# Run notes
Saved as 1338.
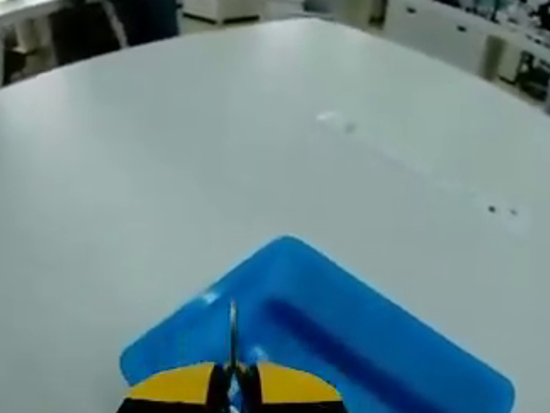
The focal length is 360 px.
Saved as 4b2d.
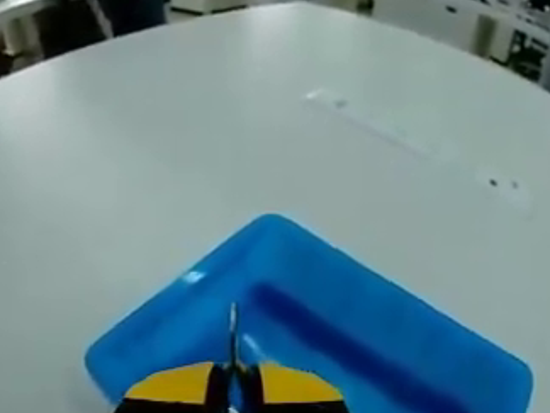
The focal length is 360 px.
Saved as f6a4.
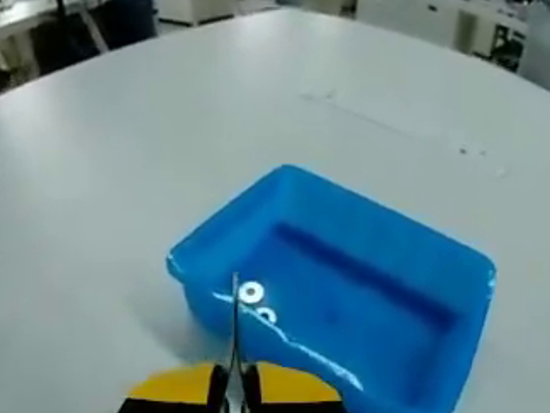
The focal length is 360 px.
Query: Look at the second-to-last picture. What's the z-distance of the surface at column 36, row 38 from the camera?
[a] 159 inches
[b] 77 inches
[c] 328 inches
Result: b
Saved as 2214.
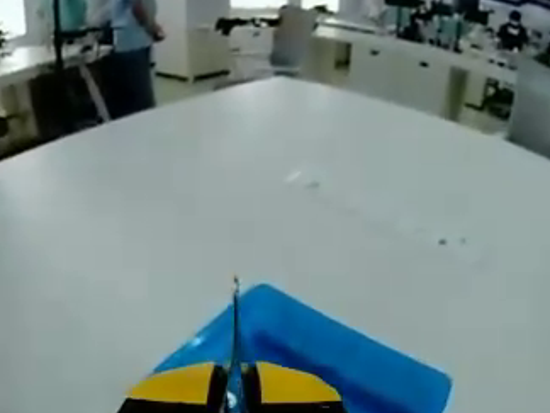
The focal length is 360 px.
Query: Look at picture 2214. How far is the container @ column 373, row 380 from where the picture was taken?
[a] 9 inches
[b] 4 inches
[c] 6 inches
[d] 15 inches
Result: a
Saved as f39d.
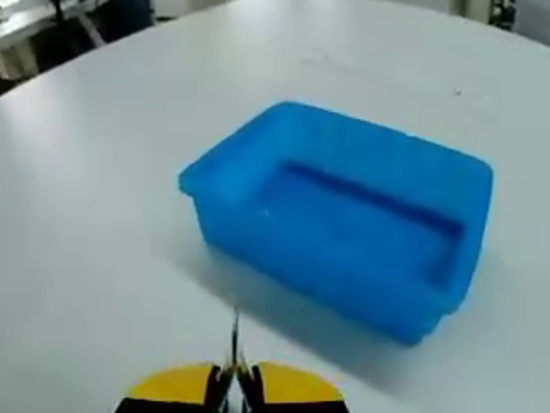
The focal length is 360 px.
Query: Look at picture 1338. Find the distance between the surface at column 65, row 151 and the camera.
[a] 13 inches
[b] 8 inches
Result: a
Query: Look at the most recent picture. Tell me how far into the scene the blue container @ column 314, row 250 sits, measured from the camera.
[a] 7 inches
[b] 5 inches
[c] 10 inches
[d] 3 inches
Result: a
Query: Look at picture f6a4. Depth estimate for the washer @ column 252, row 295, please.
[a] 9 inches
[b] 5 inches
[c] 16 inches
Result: a
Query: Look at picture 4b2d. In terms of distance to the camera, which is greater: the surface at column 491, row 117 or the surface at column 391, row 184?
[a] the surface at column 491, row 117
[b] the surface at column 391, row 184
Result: a
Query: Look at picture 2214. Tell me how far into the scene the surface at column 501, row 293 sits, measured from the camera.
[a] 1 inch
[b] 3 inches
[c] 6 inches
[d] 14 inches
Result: d
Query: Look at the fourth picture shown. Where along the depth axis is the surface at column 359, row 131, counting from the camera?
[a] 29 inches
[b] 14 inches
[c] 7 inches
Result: a
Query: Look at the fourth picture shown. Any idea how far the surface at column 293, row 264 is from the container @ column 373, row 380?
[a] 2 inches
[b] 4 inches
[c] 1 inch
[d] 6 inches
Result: d
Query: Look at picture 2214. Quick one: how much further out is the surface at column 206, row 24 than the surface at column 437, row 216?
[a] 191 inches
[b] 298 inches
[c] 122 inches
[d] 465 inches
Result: c
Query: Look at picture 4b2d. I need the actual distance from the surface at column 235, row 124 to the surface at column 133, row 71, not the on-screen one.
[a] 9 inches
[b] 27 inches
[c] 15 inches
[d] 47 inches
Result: a
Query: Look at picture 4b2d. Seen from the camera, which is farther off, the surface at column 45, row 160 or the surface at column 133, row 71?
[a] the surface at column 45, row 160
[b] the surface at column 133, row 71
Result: b
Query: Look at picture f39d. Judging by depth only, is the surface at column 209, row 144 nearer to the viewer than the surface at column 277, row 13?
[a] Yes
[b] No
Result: a
